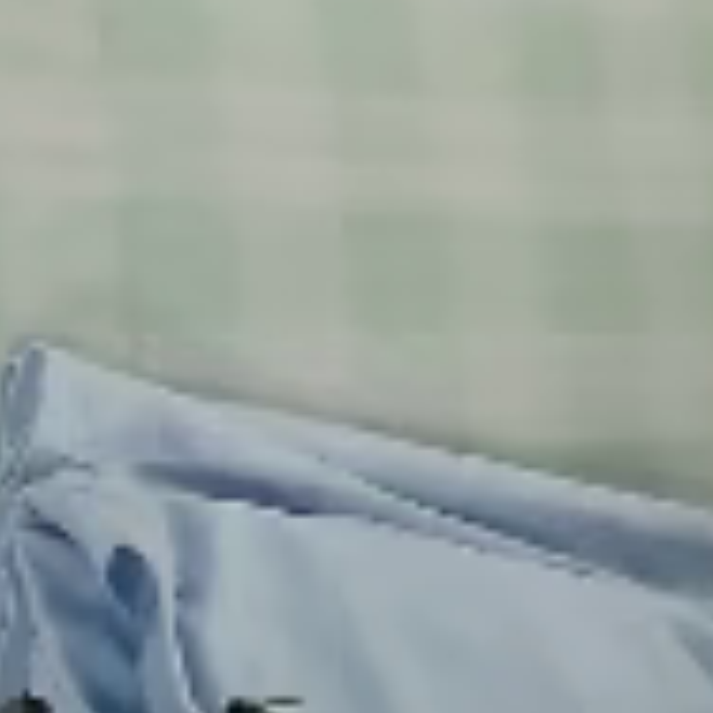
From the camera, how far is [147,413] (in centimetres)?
51.9

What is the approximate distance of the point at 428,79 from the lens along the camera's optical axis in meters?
0.604

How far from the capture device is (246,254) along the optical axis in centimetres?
55.2

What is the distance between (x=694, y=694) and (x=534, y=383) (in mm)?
110

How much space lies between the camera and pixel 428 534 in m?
0.553

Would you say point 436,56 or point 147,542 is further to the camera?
point 436,56

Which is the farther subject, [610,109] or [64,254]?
[610,109]

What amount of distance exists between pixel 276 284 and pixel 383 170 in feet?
0.190

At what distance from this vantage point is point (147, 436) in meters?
0.517

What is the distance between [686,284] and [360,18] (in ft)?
0.481

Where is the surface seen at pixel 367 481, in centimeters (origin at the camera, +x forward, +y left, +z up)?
(55.0, -0.3, -3.8)

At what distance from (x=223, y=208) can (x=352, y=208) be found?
4.6cm

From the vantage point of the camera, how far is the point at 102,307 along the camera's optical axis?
1.710 feet

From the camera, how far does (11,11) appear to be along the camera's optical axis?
530 mm

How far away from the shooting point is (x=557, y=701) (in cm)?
55.0

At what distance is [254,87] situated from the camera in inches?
22.36

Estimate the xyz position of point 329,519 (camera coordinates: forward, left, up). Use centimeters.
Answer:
(53.0, 0.8, -4.7)

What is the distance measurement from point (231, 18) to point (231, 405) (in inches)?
4.86

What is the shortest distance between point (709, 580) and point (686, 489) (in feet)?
0.103

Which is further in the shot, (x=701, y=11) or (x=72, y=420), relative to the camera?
(x=701, y=11)

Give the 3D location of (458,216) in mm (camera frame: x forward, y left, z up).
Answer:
(597, -32, 45)
